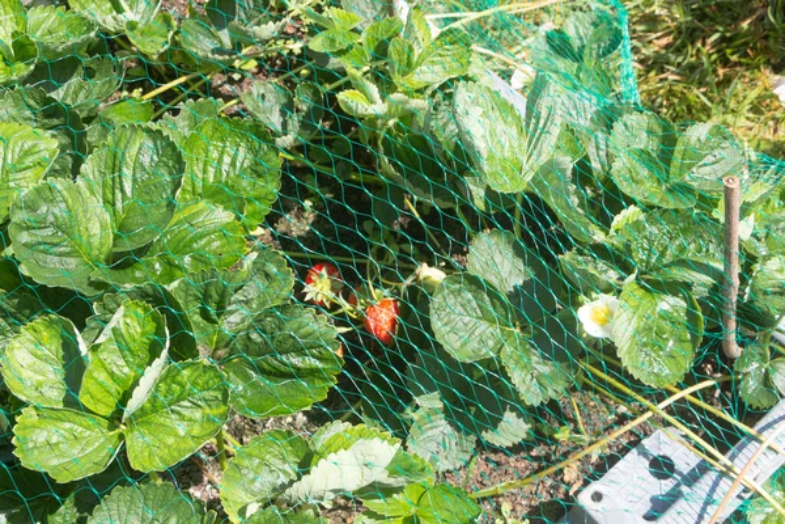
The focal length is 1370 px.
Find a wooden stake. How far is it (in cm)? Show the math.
Location: (732, 267)
Endpoints: (730, 358), (732, 177)
Size in pixels = √((732 - 730)² + (358 - 177)²) = 181 px
True size ≈ 11.6 cm
Distance from the camera = focal length × true size / size in pixels = 1370 × 11.6 / 181 = 87.8 cm
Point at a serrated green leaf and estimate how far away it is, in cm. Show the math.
Location: (185, 248)
Endpoints: (94, 278), (240, 224)
Size in pixels = √((240 - 94)² + (278 - 224)²) = 156 px
True size ≈ 9.8 cm
Distance from the camera = focal length × true size / size in pixels = 1370 × 9.8 / 156 = 86.1 cm
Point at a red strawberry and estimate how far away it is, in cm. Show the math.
Location: (382, 320)
Endpoints: (382, 299), (382, 342)
Size in pixels = 342 - 299 = 43 px
True size ≈ 3.0 cm
Distance from the camera = focal length × true size / size in pixels = 1370 × 3.0 / 43 = 95.6 cm
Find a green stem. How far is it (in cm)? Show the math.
Location: (590, 448)
Endpoints: (472, 498), (729, 377)
Size in pixels = √((729 - 472)² + (498 - 377)²) = 284 px
True size ≈ 19.3 cm
Distance from the camera = focal length × true size / size in pixels = 1370 × 19.3 / 284 = 93.1 cm
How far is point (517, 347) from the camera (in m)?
0.883
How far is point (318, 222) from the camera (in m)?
1.031
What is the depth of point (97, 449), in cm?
79.8
